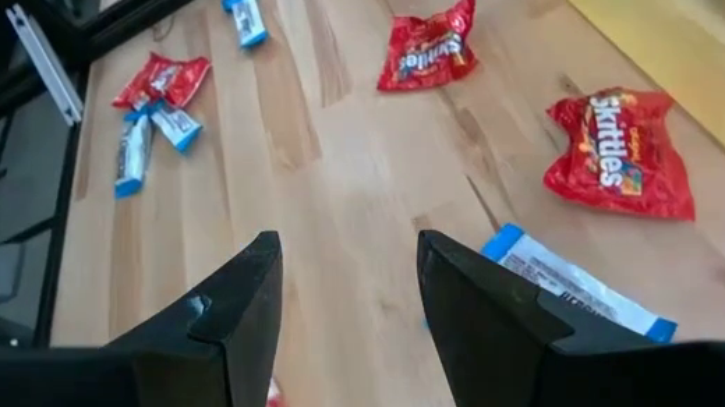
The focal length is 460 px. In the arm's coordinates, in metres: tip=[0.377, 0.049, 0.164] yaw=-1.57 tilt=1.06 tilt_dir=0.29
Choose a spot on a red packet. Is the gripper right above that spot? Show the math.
Red packet: pixel (619, 172)
Spot straight below the gripper: (488, 387)
Error right in the picture ≈ 0.091 m
Error up in the picture ≈ 0.095 m
Picture right, in the arm's axes = (cos(yaw), sin(yaw)) = (cos(-1.57), sin(-1.57)) = (0.001, -1.000)
Picture up, in the arm's axes = (-sin(yaw), cos(yaw)) = (1.000, 0.001)
Move = error right × picture right + error up × picture up = 0.091 × (0.001, -1.000) + 0.095 × (1.000, 0.001) = (0.095, -0.091) m
New position = tip + move = (0.377, 0.049) + (0.095, -0.091) = (0.472, -0.042) m
Distance to move = √(0.095² + (-0.091)²) = 0.132 m
Lined up (within 0.02 m)? 0.132 ≥ 0.02, so no
